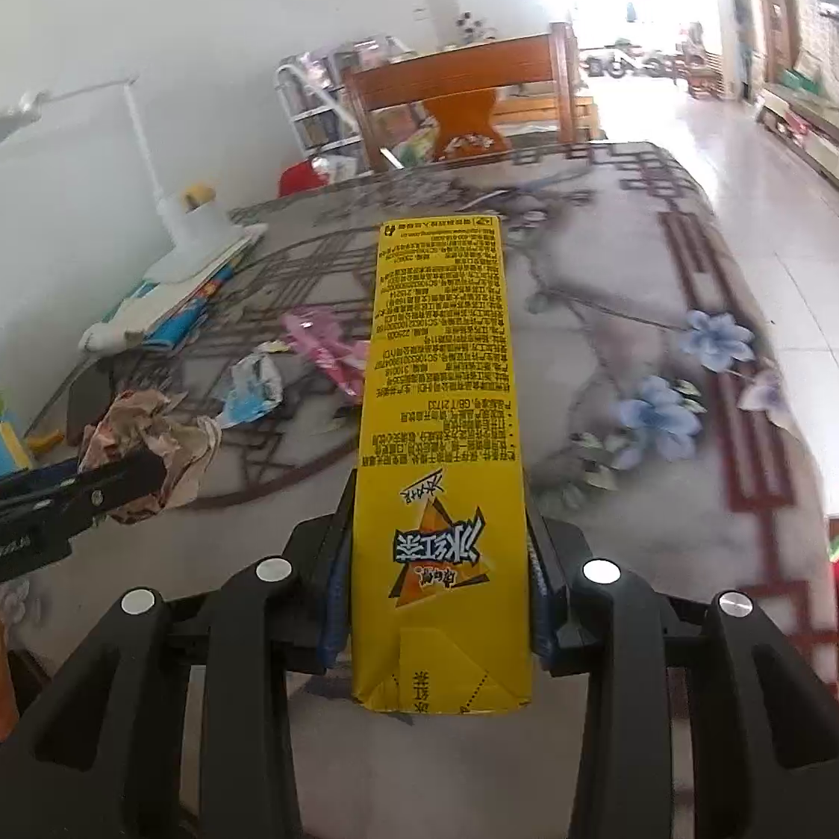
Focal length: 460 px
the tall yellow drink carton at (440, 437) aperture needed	1.4 inches
